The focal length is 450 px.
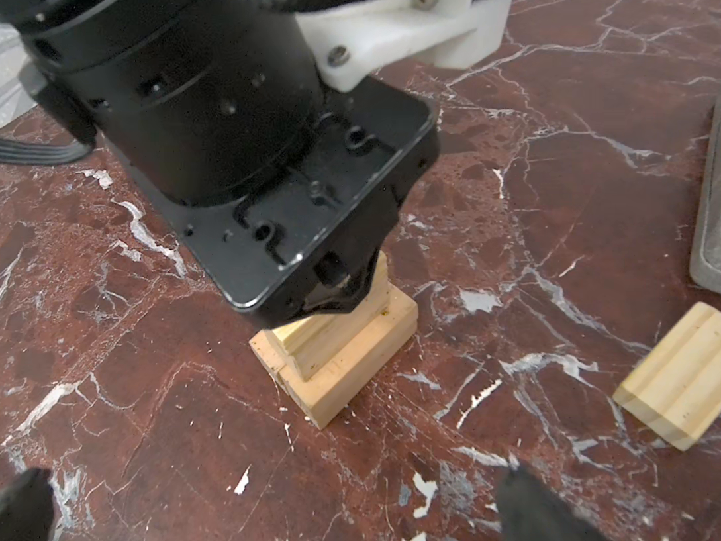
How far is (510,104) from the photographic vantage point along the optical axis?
372 millimetres

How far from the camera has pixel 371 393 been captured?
24.9cm

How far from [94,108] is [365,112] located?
0.065 meters

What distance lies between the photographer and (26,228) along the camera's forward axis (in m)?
0.353

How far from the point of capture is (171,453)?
0.237 m

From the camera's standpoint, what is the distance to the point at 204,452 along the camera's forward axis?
0.775ft

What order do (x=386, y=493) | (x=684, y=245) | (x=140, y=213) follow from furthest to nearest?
1. (x=140, y=213)
2. (x=684, y=245)
3. (x=386, y=493)

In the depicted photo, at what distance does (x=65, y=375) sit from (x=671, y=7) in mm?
544

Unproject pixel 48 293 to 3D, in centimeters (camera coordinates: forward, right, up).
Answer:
(30.7, -24.0, -1.8)

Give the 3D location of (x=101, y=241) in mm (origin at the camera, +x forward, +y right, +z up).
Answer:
(334, -213, 22)

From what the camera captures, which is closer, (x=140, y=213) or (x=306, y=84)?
(x=306, y=84)

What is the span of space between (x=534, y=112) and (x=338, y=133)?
293 millimetres

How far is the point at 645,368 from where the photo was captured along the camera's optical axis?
233mm

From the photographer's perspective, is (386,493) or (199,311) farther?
(199,311)

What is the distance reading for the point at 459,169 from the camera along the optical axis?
33.8 centimetres

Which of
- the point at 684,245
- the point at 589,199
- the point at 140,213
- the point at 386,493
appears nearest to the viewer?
the point at 386,493

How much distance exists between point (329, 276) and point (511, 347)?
0.170 m

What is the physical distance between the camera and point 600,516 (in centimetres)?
21.5

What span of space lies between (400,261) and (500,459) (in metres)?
0.116

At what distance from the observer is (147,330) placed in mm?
282

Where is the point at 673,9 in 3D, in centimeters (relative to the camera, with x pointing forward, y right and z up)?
(41.7, 25.2, 20.5)

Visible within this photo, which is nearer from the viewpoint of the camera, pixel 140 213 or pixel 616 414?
pixel 616 414

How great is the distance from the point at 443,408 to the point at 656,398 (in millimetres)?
87
